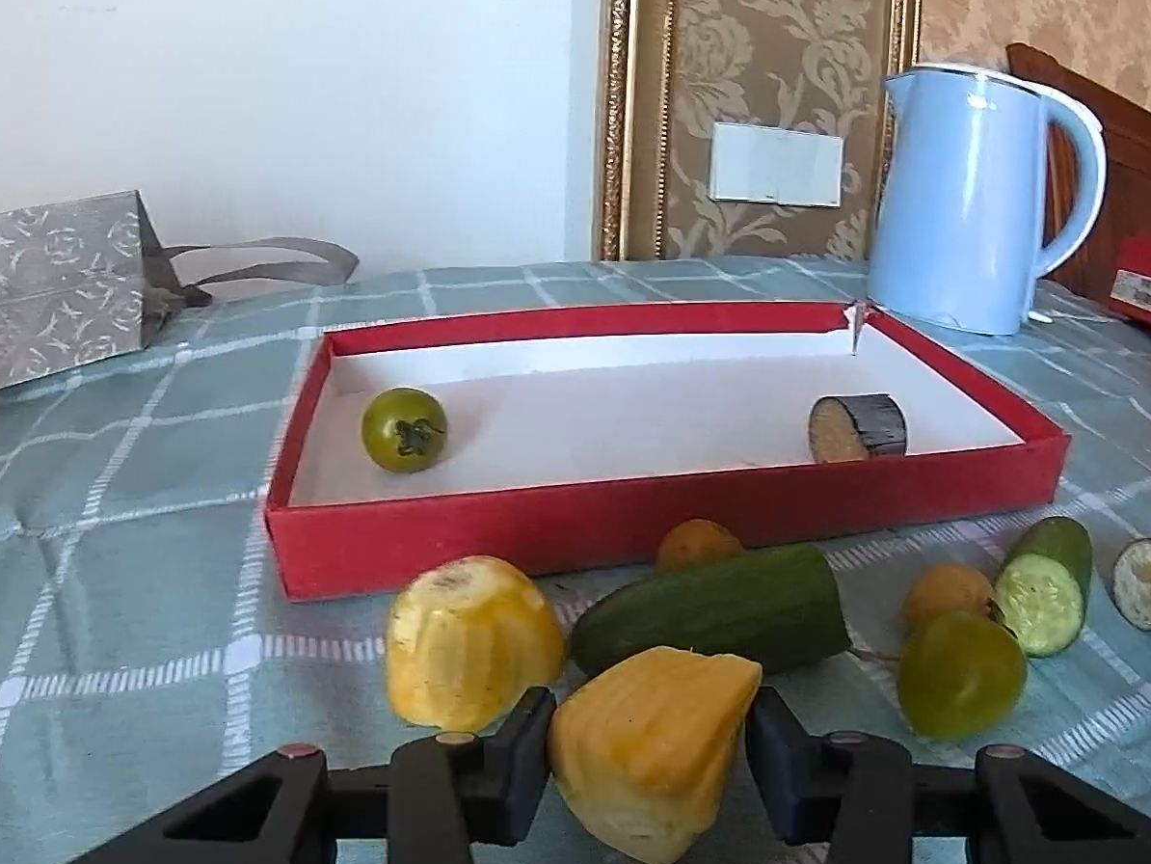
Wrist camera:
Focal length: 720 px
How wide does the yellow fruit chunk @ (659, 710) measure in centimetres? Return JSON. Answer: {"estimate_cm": 3.4}
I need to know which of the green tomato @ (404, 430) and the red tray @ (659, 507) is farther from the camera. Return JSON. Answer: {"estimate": "green tomato"}
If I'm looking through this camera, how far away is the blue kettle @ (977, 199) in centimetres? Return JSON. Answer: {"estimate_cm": 50.9}
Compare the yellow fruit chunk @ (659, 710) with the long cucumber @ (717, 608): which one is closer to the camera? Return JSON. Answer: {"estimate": "yellow fruit chunk"}
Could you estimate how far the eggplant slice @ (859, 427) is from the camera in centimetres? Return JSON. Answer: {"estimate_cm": 27.4}
